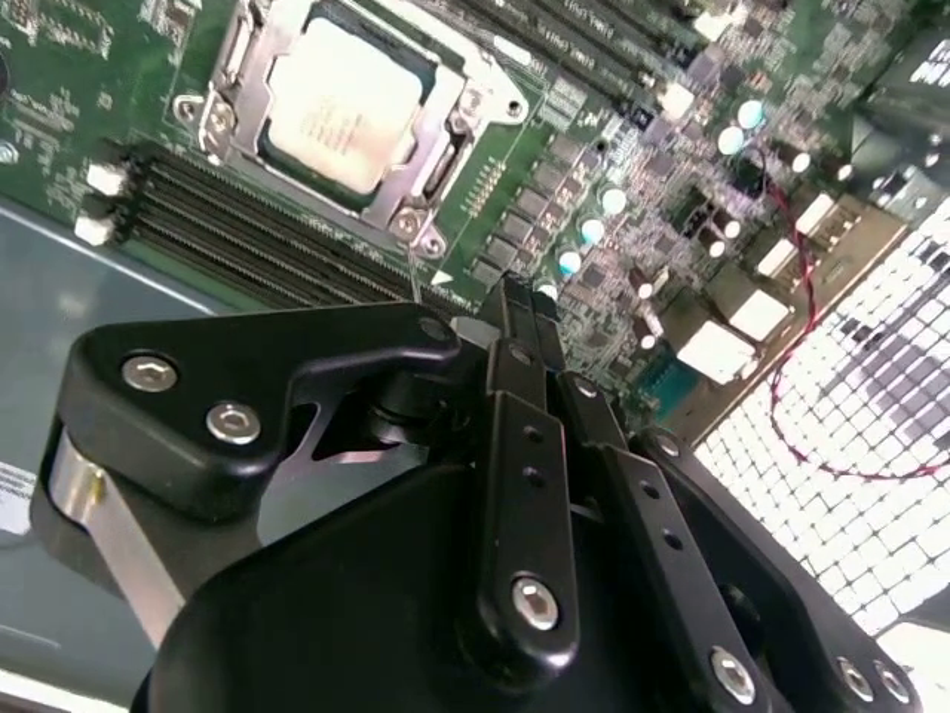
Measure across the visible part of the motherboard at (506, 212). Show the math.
Physical span ≈ 29.7 cm
Endpoints: (37, 212), (912, 212)
Apparent span = 912 − 37 = 875 px
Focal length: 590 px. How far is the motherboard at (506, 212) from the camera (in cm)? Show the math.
Distance from the camera = focal length × physical span ÷ apparent span = 590 × 29.7 ÷ 875 = 20.0 cm
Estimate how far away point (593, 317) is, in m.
0.231
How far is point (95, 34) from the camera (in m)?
0.185
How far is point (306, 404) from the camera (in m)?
0.094
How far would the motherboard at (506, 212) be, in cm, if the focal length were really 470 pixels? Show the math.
Distance from the camera = focal length × physical span ÷ apparent span = 470 × 29.7 ÷ 875 = 16.0 cm
